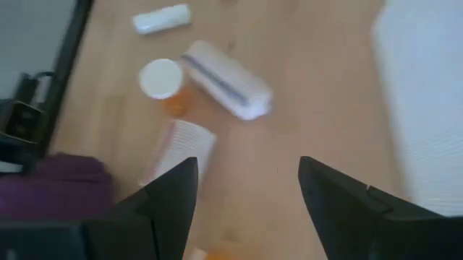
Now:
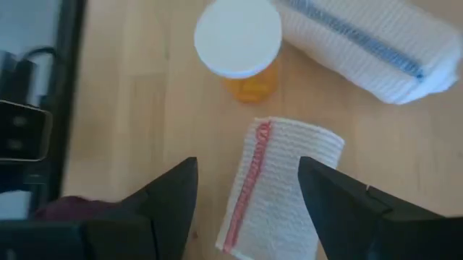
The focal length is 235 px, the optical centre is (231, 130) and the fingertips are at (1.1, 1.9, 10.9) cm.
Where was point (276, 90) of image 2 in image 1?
[190, 109]
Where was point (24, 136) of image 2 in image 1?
[27, 125]
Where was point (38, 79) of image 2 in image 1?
[40, 91]
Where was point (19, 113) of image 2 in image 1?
[27, 110]
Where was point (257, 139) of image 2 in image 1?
[168, 130]
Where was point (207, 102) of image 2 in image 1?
[149, 112]
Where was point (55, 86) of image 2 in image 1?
[50, 97]
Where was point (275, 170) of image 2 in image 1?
[175, 145]
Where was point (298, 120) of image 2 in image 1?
[192, 123]
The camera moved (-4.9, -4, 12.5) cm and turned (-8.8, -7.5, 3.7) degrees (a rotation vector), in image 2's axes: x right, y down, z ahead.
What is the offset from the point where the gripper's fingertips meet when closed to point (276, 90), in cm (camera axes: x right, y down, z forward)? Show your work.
In image 1: (190, 109)
Lens distortion: small
Corrected for the turn = (190, 109) rotated by (8.8, 7.5, -3.7) degrees = (218, 74)
Shift in x = 218 - 276 = -58 px
Pixels from centre = 218 - 231 = -13 px
Depth = (focal length * move right - pixels from centre * move ahead) / shift = (235 * (-4.9) - (-13) * 12.5) / (-58) = (-1151.5 - (-162.5)) / (-58) = -989 / (-58) = 17.1 cm
Right of the camera = (x - centre x) * depth / focal length = (276 - 231) * 17.1 / 235 = 3.3 cm
Down from the camera = (y - centre y) * depth / focal length = (90 - 130) * 17.1 / 235 = -2.9 cm
Offset = (right, down, depth) - fingertips = (3.3, -2.9, 17.1) - (1.1, 1.9, 10.9) = (2.2, -4.8, 6.2) cm
Between the fingers? no
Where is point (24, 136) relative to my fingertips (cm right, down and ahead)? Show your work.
In image 1: (27, 125)
Lens distortion: small
Corrected for the turn = (27, 125) rotated by (8.8, 7.5, -3.7) degrees = (73, 102)
Shift in x = 73 - 24 = 49 px
Pixels from centre = 73 - 231 = -158 px
Depth = (focal length * move right - pixels from centre * move ahead) / shift = (235 * (-4.9) - (-158) * 12.5) / 49 = (-1151.5 - (-1975)) / 49 = 823.5 / 49 = 16.8 cm
Right of the camera ≈ -15.0 cm
Down from the camera ≈ 0.5 cm
Offset = (right, down, depth) - fingertips = (-15.0, 0.5, 16.8) - (1.1, 1.9, 10.9) = (-16.1, -1.4, 5.9) cm
Between the fingers? no
